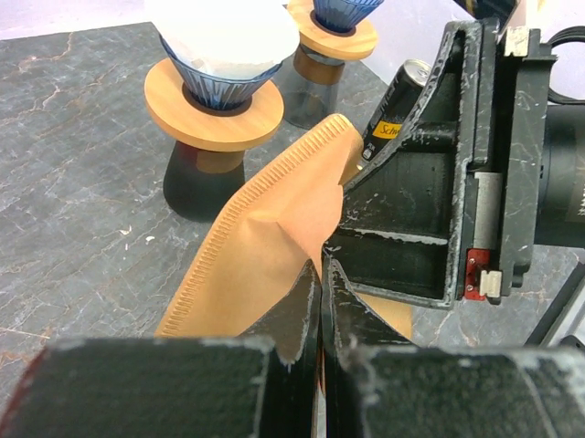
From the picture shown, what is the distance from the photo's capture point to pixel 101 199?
43.4 cm

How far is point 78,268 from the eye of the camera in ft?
1.268

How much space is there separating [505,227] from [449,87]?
0.054 metres

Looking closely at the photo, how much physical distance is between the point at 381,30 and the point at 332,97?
10.38 inches

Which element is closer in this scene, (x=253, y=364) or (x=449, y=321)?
(x=253, y=364)

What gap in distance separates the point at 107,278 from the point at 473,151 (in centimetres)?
35.8

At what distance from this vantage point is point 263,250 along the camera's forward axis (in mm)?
150

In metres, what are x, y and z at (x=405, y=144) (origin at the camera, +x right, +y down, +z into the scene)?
(0.042, -0.028, 0.143)

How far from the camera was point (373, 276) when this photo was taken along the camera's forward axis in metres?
0.158

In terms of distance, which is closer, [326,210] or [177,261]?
[326,210]

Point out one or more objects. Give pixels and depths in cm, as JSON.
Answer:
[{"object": "filter", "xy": [255, 247], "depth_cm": 15.1}]

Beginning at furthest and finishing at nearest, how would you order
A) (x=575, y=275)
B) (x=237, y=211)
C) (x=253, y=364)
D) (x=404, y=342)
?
(x=575, y=275) > (x=237, y=211) > (x=404, y=342) > (x=253, y=364)

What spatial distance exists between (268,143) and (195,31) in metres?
0.272

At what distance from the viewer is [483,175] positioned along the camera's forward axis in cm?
13.2

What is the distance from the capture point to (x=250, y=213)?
0.152 meters

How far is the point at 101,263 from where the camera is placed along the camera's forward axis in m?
0.395

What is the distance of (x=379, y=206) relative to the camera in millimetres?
155

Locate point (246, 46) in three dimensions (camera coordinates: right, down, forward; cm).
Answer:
(-3.2, -12.2, 28.3)
